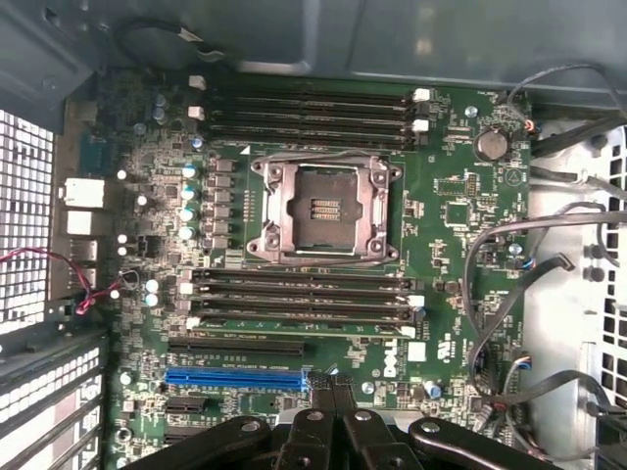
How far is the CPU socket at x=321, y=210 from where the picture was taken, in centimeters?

It's 26.5 cm away.

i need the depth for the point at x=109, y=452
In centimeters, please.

Roughly 26.2 cm from the viewpoint.

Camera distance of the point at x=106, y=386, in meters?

0.262 m.

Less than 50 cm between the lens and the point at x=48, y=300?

Yes.

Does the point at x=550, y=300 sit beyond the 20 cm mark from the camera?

Yes.

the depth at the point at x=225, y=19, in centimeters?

21.0 cm, roughly.

